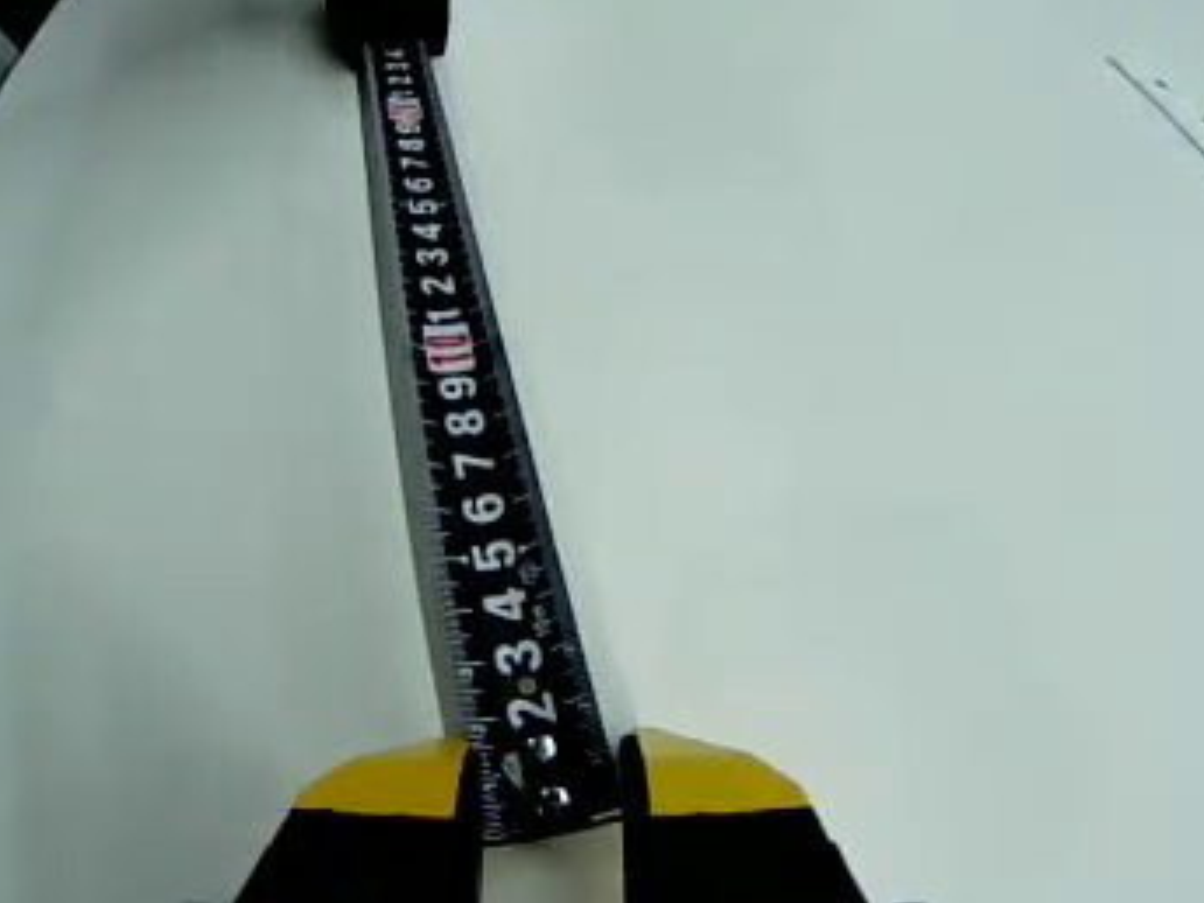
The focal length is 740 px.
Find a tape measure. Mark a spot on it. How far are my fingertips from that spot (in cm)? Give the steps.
Where the fingertips would meet: pixel (550, 734), depth: about 12.5 cm
Tape measure: pixel (495, 603), depth: about 13.3 cm
Ahead = object depth - fingertip depth = 13.3 - 12.5 = 0.8 cm
Right of the fingertips: about -1.0 cm
Down from the fingertips: about -2.3 cm
Distance = sqrt(ahead^2 + right^2 + down^2) = sqrt(0.8^2 + (-1.0)^2 + (-2.3)^2) = 2.6 cm
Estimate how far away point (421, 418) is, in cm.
15.7
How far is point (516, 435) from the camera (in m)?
0.155
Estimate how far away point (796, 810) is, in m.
0.078
